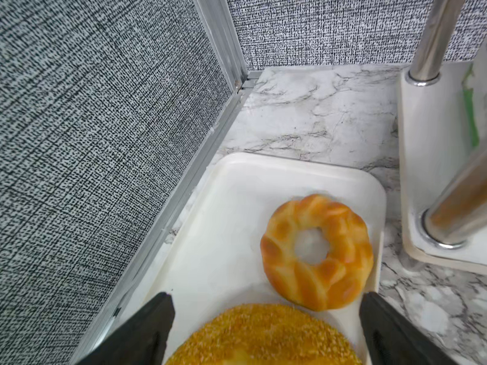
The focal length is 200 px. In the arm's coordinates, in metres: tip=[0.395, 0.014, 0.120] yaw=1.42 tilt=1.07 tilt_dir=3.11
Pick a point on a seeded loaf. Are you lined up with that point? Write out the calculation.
Seeded loaf: pixel (260, 335)
Spot straight below the gripper: (285, 313)
Offset right in the picture ≈ -0.015 m
Offset up in the picture ≈ -0.012 m
Picture right, in the arm's axes = (cos(yaw), sin(yaw)) = (cos(1.42), sin(1.42)) = (0.150, 0.989)
Picture up, in the arm's axes = (-sin(yaw), cos(yaw)) = (-0.989, 0.150)
Move = offset right × picture right + offset up × picture up = -0.015 × (0.150, 0.989) + (-0.012) × (-0.989, 0.150) = (0.010, -0.017) m
Goal = tip + move = (0.395, 0.014) + (0.010, -0.017) = (0.405, -0.003) m
Distance to move = √(0.010² + (-0.017)²) = 0.01972 m
Lined up (within 0.02 m)? 0.01972 < 0.02, so yes
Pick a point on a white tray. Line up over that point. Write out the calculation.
White tray: pixel (217, 221)
Spot straight below the gripper: (285, 313)
Offset right in the picture ≈ -0.083 m
Offset up in the picture ≈ 0.098 m
Picture right, in the arm's axes = (cos(yaw), sin(yaw)) = (cos(1.42), sin(1.42)) = (0.150, 0.989)
Picture up, in the arm's axes = (-sin(yaw), cos(yaw)) = (-0.989, 0.150)
Move = offset right × picture right + offset up × picture up = -0.083 × (0.150, 0.989) + 0.098 × (-0.989, 0.150) = (-0.109, -0.067) m
Goal = tip + move = (0.395, 0.014) + (-0.109, -0.067) = (0.286, -0.053) m
Distance to move = √((-0.109)² + (-0.067)²) = 0.128 m
Lined up to begin with (within 0.02 m)? 0.128 ≥ 0.02, so no
